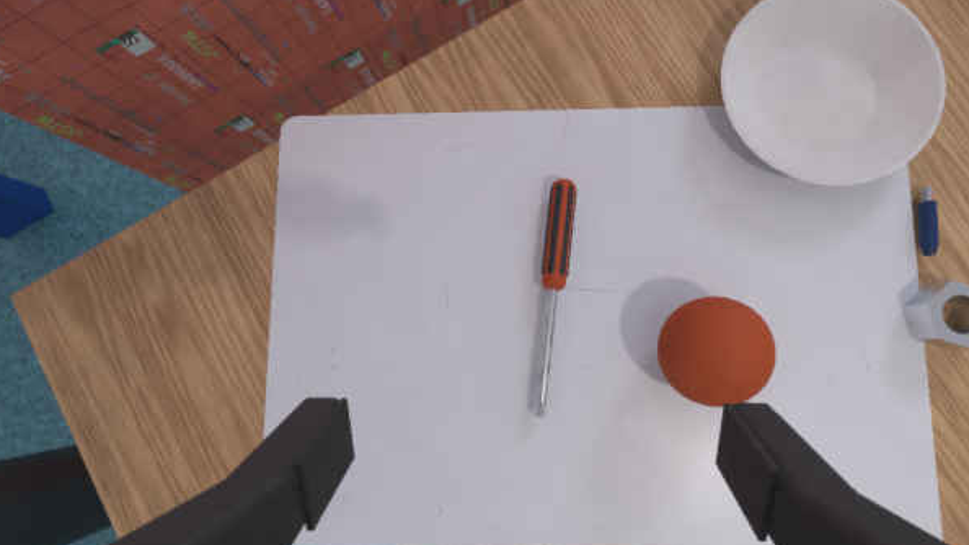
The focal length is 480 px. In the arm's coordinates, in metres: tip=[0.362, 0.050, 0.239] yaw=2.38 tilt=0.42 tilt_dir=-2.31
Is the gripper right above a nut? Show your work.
Nut: pixel (964, 309)
Where the gripper would land: (536, 375)
Gap right in the image: about 0.278 m
Gap up in the image: about 0.045 m
Image right, in the arm's axes = (cos(yaw), sin(yaw)) = (cos(2.38), sin(2.38)) = (-0.724, 0.690)
Image up, in the arm's axes = (-sin(yaw), cos(yaw)) = (-0.690, -0.724)
Move = gap right * image right + gap up * image up = 0.278 * (-0.724, 0.690) + 0.045 * (-0.690, -0.724) = (-0.232, 0.159) m
New position = tip + move = (0.362, 0.050) + (-0.232, 0.159) = (0.130, 0.209) m
Distance to move = sqrt((-0.232)^2 + 0.159^2) = 0.281 m
Lined up (within 0.02 m)? 0.281 >= 0.02, so no
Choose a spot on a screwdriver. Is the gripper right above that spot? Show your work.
Screwdriver: pixel (553, 274)
Where the gripper would land: (536, 375)
Gap right in the image: about 0.011 m
Gap up in the image: about 0.066 m
Image right, in the arm's axes = (cos(yaw), sin(yaw)) = (cos(2.38), sin(2.38)) = (-0.724, 0.690)
Image up, in the arm's axes = (-sin(yaw), cos(yaw)) = (-0.690, -0.724)
Move = gap right * image right + gap up * image up = 0.011 * (-0.724, 0.690) + 0.066 * (-0.690, -0.724) = (-0.054, -0.040) m
New position = tip + move = (0.362, 0.050) + (-0.054, -0.040) = (0.308, 0.010) m
Distance to move = sqrt((-0.054)^2 + (-0.040)^2) = 0.067 m
Lined up (within 0.02 m)? 0.067 >= 0.02, so no
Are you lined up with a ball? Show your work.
Ball: pixel (716, 351)
Where the gripper would land: (536, 375)
Gap right in the image: about 0.099 m
Gap up in the image: about 0.017 m
Image right, in the arm's axes = (cos(yaw), sin(yaw)) = (cos(2.38), sin(2.38)) = (-0.724, 0.690)
Image up, in the arm's axes = (-sin(yaw), cos(yaw)) = (-0.690, -0.724)
Move = gap right * image right + gap up * image up = 0.099 * (-0.724, 0.690) + 0.017 * (-0.690, -0.724) = (-0.083, 0.056) m
New position = tip + move = (0.362, 0.050) + (-0.083, 0.056) = (0.279, 0.106) m
Distance to move = sqrt((-0.083)^2 + 0.056^2) = 0.100 m
Lined up (within 0.02 m)? 0.100 >= 0.02, so no
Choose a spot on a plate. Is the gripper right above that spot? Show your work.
Plate: pixel (832, 82)
Where the gripper would land: (536, 375)
Gap right in the image: about 0.207 m
Gap up in the image: about 0.204 m
Image right, in the arm's axes = (cos(yaw), sin(yaw)) = (cos(2.38), sin(2.38)) = (-0.724, 0.690)
Image up, in the arm's axes = (-sin(yaw), cos(yaw)) = (-0.690, -0.724)
Move = gap right * image right + gap up * image up = 0.207 * (-0.724, 0.690) + 0.204 * (-0.690, -0.724) = (-0.291, -0.005) m
New position = tip + move = (0.362, 0.050) + (-0.291, -0.005) = (0.071, 0.045) m
Distance to move = sqrt((-0.291)^2 + (-0.005)^2) = 0.291 m
Lined up (within 0.02 m)? 0.291 >= 0.02, so no
